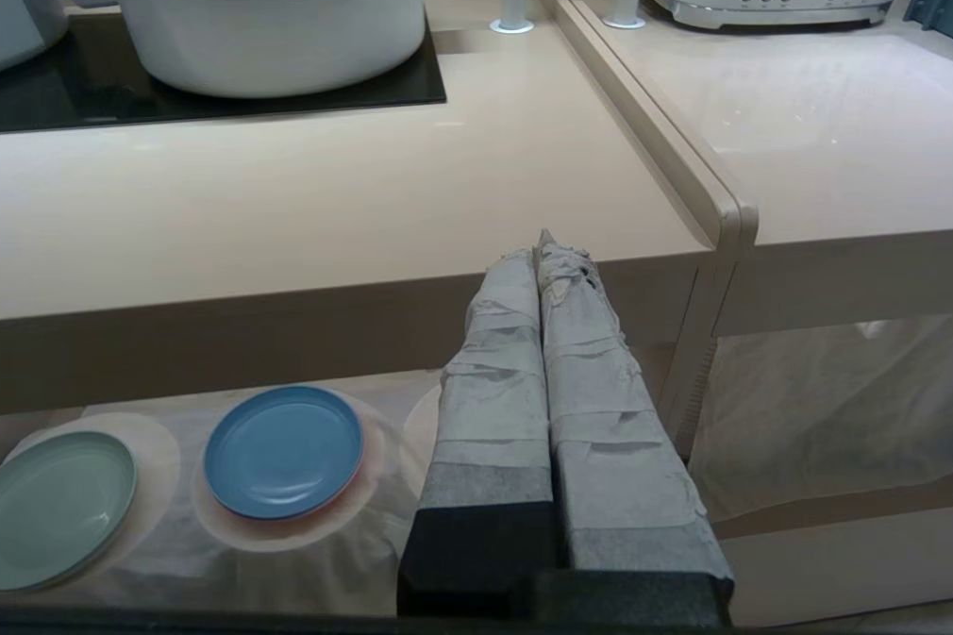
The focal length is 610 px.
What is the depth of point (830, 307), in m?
0.489
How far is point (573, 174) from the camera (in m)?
0.503
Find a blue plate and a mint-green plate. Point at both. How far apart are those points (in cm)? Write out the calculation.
Blue plate: at (284, 444), depth: about 78.2 cm
Mint-green plate: at (45, 510), depth: about 71.9 cm
Gap in the image plane: about 27.3 cm
Depth gap = 78.2 - 71.9 = 6.3 cm
Straight-line distance = sqrt(gap in the image plane^2 + depth gap^2) = sqrt(27.3^2 + 6.3^2) = 28.0 cm
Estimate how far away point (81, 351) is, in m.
0.397
